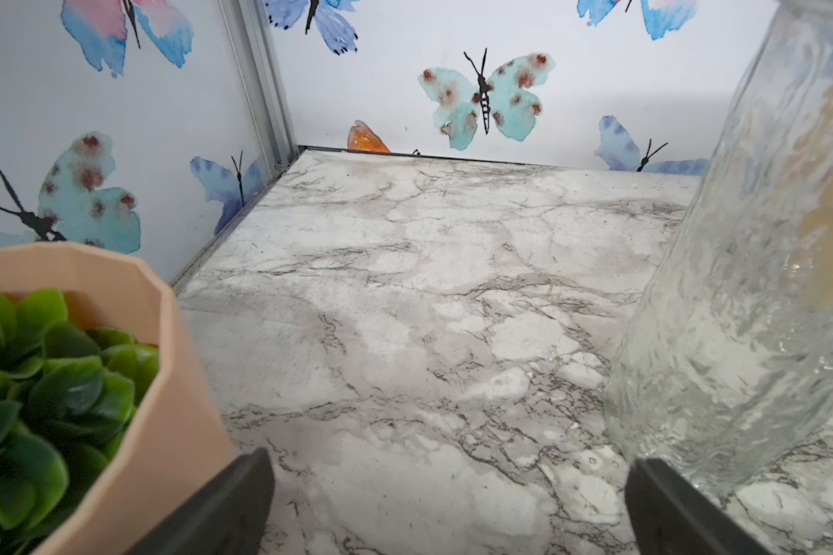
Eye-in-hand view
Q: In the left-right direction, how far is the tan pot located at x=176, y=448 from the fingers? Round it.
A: left: 7 centimetres
